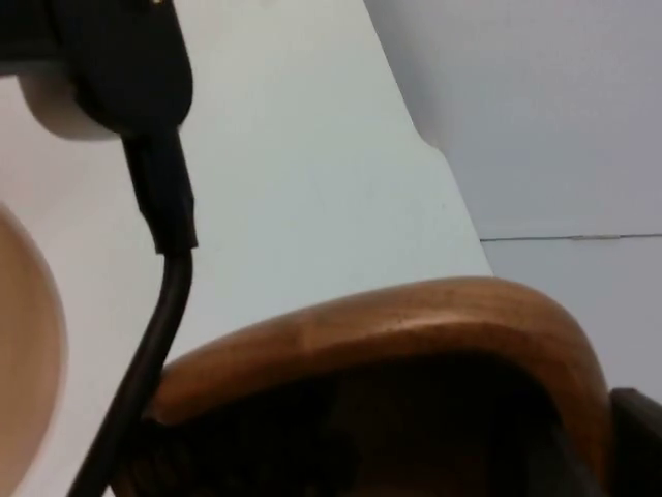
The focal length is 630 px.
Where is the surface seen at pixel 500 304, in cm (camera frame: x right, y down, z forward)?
(2.7, 0.6, 10.2)

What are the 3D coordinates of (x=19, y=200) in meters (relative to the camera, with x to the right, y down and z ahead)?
(-0.154, -0.033, 0.315)

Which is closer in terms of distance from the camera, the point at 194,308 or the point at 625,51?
the point at 194,308

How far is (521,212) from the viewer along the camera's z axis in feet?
2.010

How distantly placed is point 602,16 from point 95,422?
42.6 cm

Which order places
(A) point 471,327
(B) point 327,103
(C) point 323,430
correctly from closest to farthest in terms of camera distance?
(A) point 471,327 < (C) point 323,430 < (B) point 327,103

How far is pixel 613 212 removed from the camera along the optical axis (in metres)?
0.549

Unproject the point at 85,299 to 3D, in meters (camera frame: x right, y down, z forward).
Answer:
(-0.131, 0.018, 0.341)

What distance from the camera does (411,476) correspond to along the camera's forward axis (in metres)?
0.127

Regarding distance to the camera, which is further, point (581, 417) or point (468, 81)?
point (468, 81)

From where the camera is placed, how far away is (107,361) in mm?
351

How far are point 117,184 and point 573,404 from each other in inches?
12.06

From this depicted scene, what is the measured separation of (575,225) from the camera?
1.906 ft

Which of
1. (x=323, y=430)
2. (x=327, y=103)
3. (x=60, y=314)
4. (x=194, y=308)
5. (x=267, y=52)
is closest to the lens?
(x=323, y=430)

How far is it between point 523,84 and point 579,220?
13.7 centimetres

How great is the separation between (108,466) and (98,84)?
6.3 cm

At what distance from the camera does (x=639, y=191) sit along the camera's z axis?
1.710 feet

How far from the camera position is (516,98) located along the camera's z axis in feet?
1.758

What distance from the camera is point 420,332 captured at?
0.100 m

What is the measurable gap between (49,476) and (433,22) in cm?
44.4

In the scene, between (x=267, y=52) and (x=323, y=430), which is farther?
(x=267, y=52)

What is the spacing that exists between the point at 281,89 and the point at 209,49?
65mm

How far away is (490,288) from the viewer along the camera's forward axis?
105 mm
